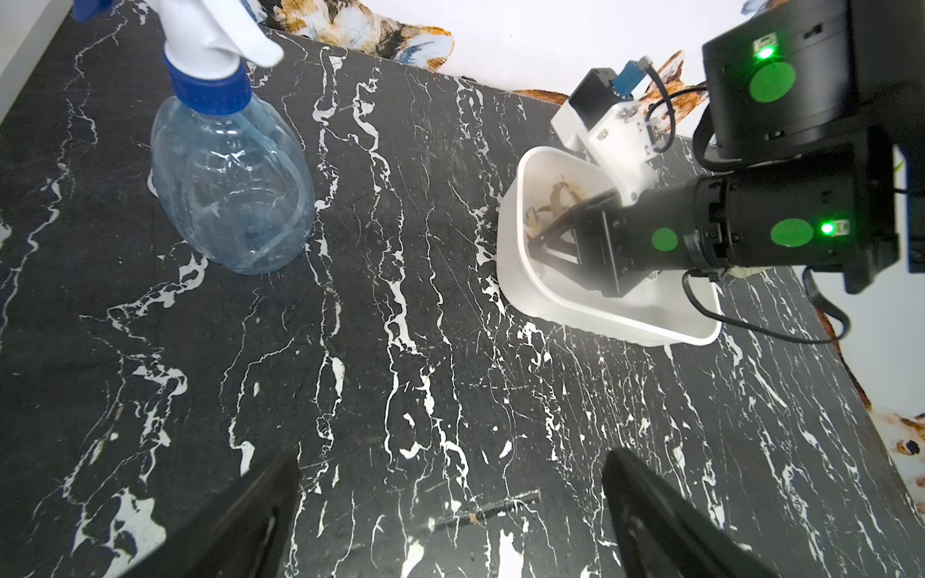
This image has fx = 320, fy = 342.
Along the direction of approach, how far does the white storage box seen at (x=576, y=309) lie ahead of the tips?
=> Approx. 6.6 inches
how far sideways is the white storage box from the tool tip
=> Right 4.0 inches
